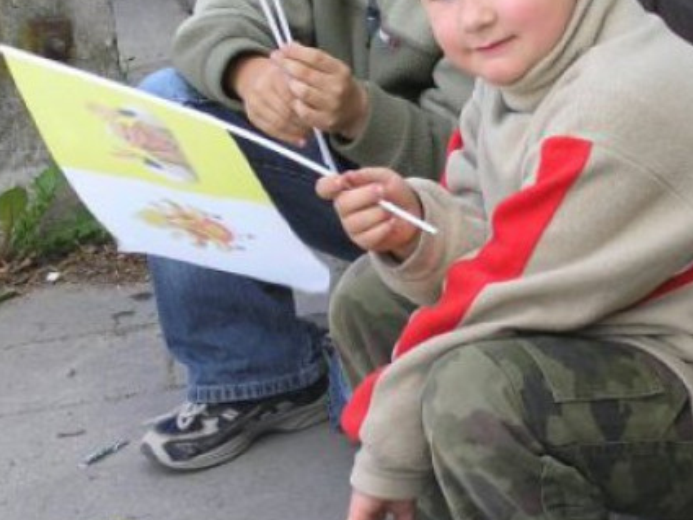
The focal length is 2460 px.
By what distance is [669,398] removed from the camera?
3.36m

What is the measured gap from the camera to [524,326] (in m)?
3.35

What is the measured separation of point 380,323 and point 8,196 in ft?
6.78

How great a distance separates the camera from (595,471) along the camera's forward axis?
336 cm

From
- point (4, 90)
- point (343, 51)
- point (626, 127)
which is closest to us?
point (626, 127)

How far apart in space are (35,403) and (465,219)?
1.69 m

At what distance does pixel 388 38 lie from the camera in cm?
429

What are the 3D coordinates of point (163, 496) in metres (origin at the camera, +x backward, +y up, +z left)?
(-4.57, -0.44, 0.34)

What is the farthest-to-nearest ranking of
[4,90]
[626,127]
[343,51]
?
[4,90] → [343,51] → [626,127]

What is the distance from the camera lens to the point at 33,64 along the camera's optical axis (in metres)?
3.58

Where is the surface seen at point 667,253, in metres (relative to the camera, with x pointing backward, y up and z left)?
(-3.30, 0.01, -0.43)

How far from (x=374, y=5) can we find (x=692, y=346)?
1203 mm

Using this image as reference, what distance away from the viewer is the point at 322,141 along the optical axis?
12.8ft

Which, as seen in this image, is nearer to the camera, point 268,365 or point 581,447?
point 581,447

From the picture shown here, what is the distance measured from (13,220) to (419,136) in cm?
192

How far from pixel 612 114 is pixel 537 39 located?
0.63 feet

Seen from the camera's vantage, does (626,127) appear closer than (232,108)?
Yes

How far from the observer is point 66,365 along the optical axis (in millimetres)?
5264

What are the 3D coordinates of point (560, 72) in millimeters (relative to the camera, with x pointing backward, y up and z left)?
(-3464, 265, -302)

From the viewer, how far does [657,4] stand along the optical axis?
4.72 meters

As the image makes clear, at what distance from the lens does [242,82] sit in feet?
14.2

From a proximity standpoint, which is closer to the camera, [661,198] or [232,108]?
[661,198]

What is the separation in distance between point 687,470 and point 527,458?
26 cm
